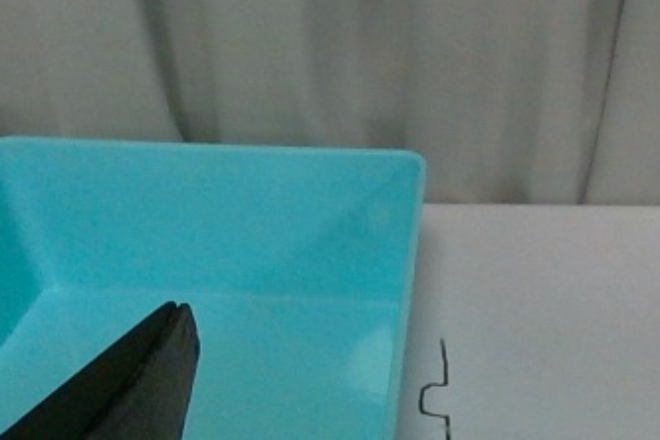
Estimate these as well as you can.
How far must you still advance to be level with the thin dark squiggle at pixel (446, 423)? [metres] No need to be exact. -> 0.20 m
To center the gripper's aim on the thin dark squiggle at pixel (446, 423), which vertical direction in the camera picture? -> Down
